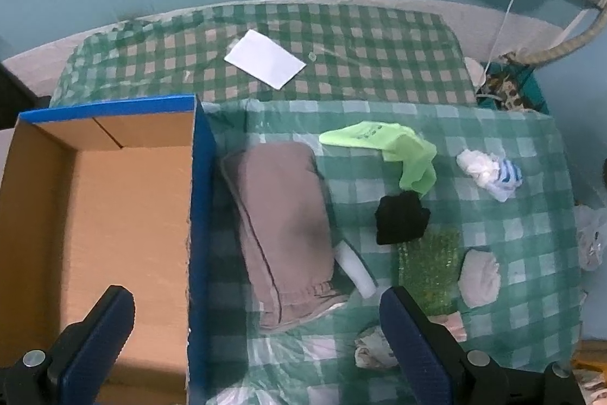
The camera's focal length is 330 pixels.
Say someone nudges the black sock ball at 402,218 straight toward the middle of the picture. Would it slide left or right? Format: JSON
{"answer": "left"}
As a diptych made by cutting this image in two, which panel omits the black sock ball at 402,218, right or left? Format: JSON
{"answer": "left"}
To tow the grey sock ball at 480,278 further from the centre of the photo, which side of it should the rope be tied to, left or right? Format: JSON
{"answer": "right"}
